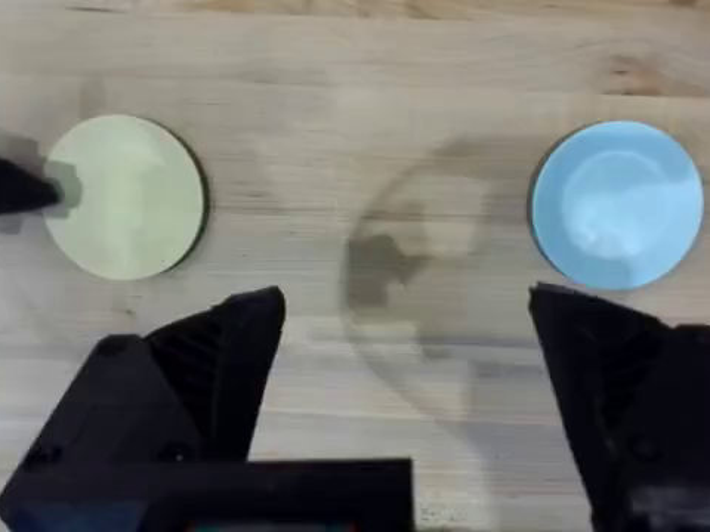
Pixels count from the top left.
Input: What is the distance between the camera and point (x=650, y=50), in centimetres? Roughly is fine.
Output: around 34 centimetres
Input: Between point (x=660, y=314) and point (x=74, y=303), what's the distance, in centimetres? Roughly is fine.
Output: around 42 centimetres
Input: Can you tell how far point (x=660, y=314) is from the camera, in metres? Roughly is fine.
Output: around 0.37 metres
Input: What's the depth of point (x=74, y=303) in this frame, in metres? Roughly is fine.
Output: around 0.41 metres
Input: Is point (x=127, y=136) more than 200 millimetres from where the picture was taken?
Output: yes
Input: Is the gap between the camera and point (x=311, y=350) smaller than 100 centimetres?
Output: yes
